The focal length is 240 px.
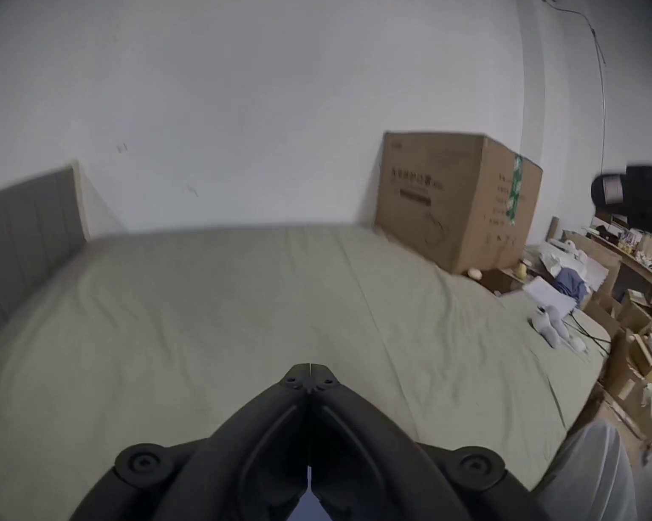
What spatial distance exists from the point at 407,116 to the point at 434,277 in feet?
2.986

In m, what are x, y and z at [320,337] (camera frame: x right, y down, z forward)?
(-0.009, 0.152, 0.462)

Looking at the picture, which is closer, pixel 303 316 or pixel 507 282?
pixel 303 316

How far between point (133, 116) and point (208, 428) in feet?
3.853

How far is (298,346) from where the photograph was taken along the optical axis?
0.432 metres

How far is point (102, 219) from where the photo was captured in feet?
2.662

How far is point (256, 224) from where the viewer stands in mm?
1097

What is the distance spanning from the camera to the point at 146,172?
82.5cm

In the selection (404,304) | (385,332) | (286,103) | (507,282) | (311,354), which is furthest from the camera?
(286,103)

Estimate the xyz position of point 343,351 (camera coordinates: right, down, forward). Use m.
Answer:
(0.035, 0.171, 0.434)

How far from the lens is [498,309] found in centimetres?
60.2

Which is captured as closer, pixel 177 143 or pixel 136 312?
pixel 136 312

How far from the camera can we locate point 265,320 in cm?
48.8

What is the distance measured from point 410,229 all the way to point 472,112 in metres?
1.042

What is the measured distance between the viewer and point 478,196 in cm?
69.4

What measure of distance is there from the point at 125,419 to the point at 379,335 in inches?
19.27

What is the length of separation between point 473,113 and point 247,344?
179.1 cm

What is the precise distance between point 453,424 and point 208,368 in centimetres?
41.3

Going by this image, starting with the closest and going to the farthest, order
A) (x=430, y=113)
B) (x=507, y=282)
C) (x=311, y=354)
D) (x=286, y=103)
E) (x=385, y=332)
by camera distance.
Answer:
(x=311, y=354)
(x=385, y=332)
(x=507, y=282)
(x=286, y=103)
(x=430, y=113)

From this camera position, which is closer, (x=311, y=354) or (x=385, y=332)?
(x=311, y=354)

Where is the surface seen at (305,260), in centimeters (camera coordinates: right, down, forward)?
(-6.7, 0.1, 77.7)

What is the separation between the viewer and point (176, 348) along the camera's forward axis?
0.374 metres

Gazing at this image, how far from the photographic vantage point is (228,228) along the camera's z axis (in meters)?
1.011
